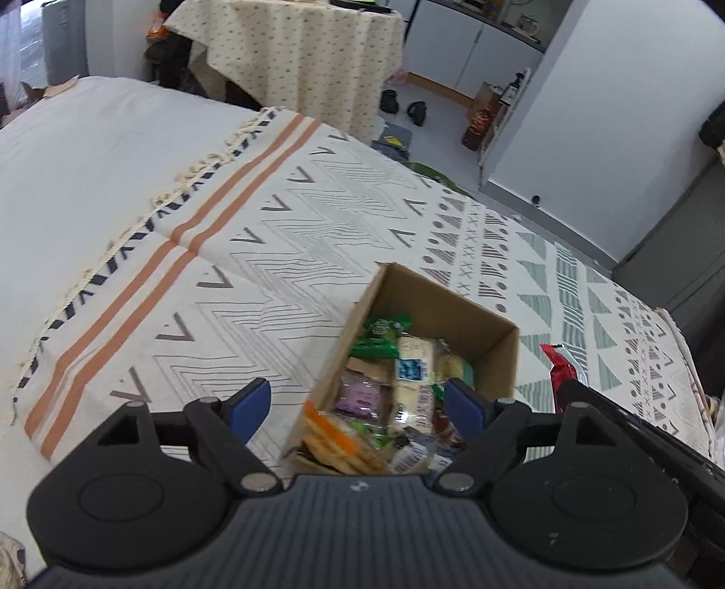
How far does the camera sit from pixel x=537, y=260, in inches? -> 22.3 inches.
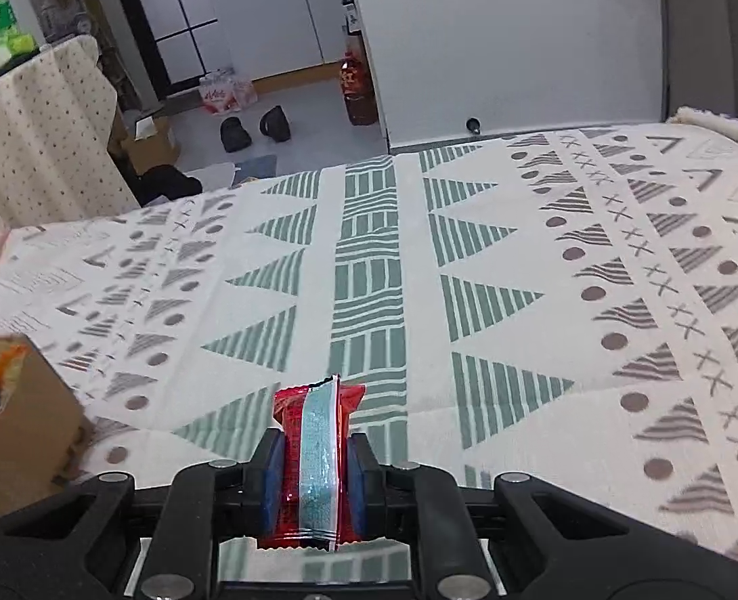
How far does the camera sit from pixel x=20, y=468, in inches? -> 9.3 inches.
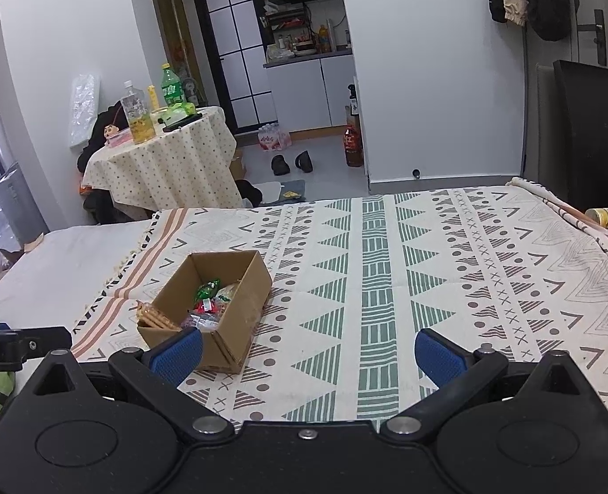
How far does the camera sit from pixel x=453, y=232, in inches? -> 26.0 inches.
